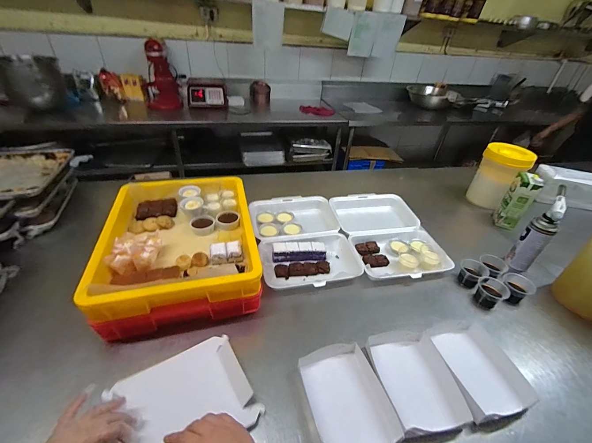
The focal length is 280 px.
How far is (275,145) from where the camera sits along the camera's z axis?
233.5cm

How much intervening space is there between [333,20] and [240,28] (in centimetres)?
74.8

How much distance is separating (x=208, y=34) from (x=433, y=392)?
2.657m

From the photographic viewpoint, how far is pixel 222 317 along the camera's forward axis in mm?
648

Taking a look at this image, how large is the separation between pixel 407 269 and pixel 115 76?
237.7cm

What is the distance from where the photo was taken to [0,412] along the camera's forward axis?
0.483m

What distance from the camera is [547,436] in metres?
0.502

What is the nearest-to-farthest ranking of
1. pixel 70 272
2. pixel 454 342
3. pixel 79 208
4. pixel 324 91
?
pixel 454 342
pixel 70 272
pixel 79 208
pixel 324 91

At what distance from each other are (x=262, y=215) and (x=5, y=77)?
1839 mm

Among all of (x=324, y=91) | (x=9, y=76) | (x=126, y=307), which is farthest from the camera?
(x=324, y=91)

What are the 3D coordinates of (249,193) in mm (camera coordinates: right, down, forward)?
(-208, -125, 1228)

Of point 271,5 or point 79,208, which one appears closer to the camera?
point 79,208

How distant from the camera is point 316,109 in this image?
225.7 cm

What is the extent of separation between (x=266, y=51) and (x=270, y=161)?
0.950 meters

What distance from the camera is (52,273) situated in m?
0.767

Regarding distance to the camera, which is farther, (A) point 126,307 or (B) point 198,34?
(B) point 198,34

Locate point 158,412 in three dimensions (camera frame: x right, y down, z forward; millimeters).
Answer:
(-244, 340, 490)

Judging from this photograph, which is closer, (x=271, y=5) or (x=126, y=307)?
(x=126, y=307)

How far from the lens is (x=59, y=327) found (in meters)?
0.621

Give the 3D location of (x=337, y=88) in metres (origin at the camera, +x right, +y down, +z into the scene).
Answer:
(0.397, -1.272, 2.619)

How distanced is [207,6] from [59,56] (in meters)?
1.102

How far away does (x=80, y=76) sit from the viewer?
2023 mm

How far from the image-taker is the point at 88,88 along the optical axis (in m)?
2.039
